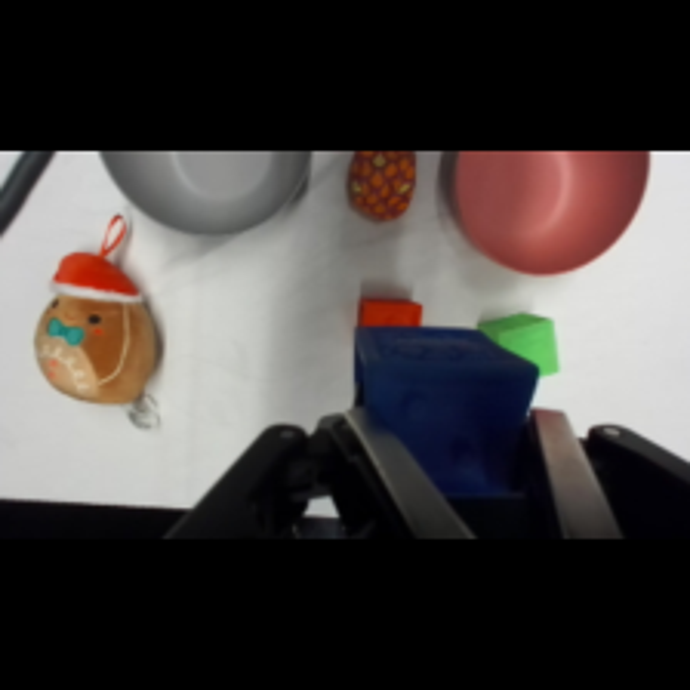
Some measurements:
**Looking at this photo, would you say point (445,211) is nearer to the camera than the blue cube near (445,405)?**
no

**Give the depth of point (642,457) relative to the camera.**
9.9 centimeters

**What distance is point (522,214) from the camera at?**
38.5 centimeters

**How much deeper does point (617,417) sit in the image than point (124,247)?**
7.4 centimeters

